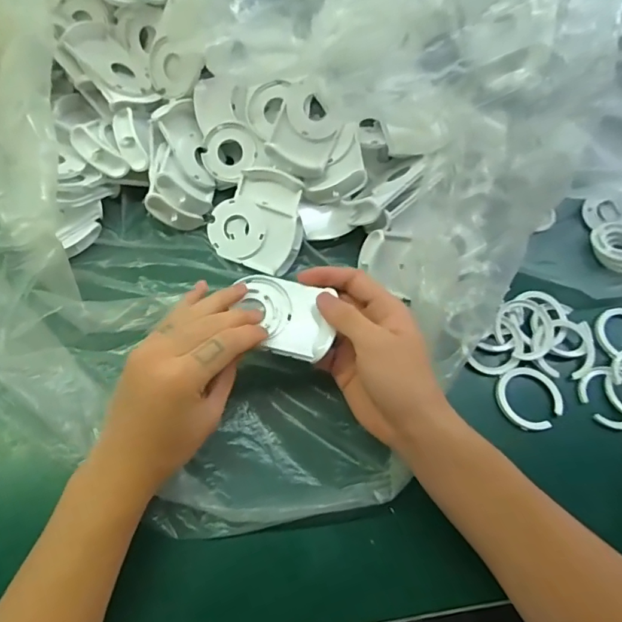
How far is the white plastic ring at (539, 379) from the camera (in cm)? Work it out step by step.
Edge pixels: (495, 398), (563, 399)
True size ≈ 5.5 cm
Size in the image = √((563 - 495)² + (399 - 398)²) = 68 px
Focal length ≈ 480 px
Distance from the camera = focal length · true size / size in the image = 480 · 5.5 / 68 = 38.8 cm
